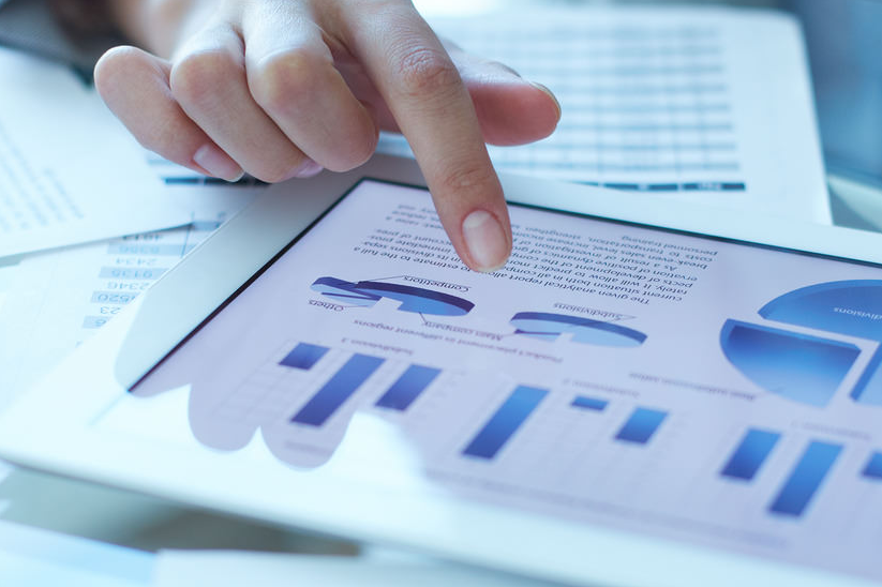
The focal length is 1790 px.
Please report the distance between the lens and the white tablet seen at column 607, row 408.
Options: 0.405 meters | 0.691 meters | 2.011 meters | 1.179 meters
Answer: 0.405 meters
